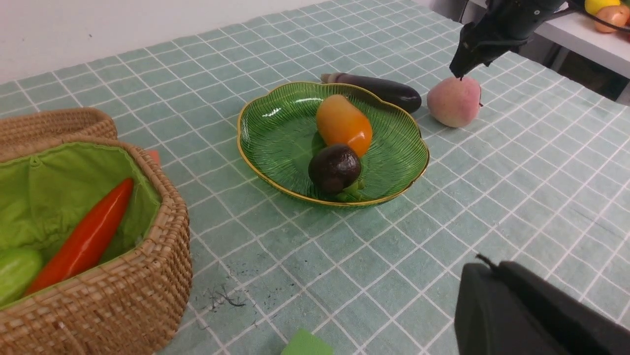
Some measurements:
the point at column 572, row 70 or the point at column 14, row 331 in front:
point at column 14, row 331
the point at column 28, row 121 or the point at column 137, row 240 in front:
point at column 137, row 240
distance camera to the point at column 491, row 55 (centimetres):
54.4
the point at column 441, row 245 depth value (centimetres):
49.1
